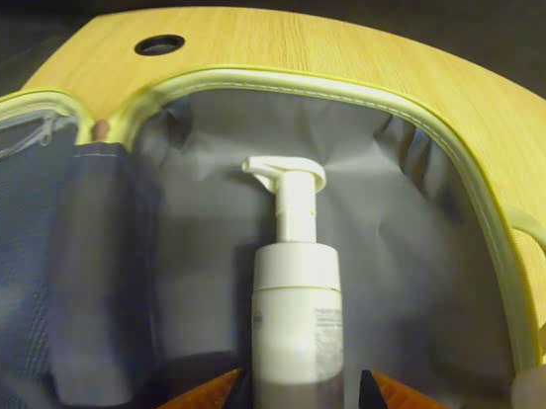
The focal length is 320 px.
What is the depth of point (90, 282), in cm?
10.3
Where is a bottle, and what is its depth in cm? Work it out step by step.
Position in the image: (298, 316)
Edge pixels: (252, 317), (341, 312)
Span in pixels = √((341 - 252)² + (317 - 312)²) = 89 px
Actual span ≈ 4.0 cm
Depth = focal length × actual span / span in pixels = 320 × 4.0 / 89 = 14.4 cm
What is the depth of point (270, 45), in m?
0.311
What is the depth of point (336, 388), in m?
0.129
